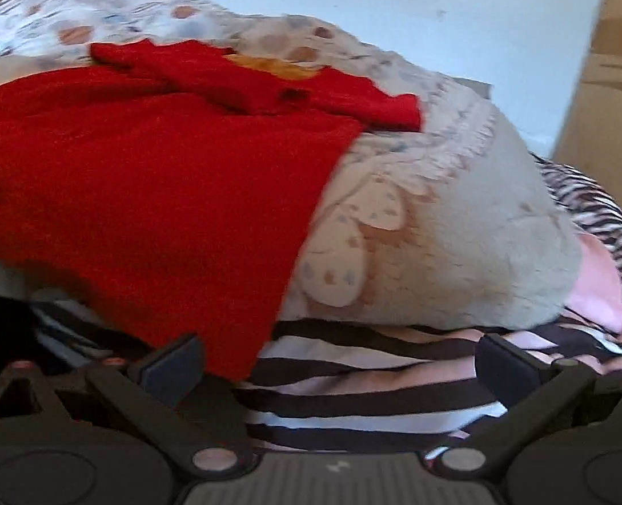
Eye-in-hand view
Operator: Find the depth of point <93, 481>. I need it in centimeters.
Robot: 4.8 centimeters
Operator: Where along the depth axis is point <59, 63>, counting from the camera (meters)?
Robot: 0.468 meters
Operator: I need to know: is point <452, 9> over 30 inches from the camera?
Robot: Yes
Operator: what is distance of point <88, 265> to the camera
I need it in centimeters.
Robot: 19.1 centimeters
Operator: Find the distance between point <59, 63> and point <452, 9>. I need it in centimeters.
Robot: 144.2 centimeters
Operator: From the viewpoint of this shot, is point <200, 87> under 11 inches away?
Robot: No
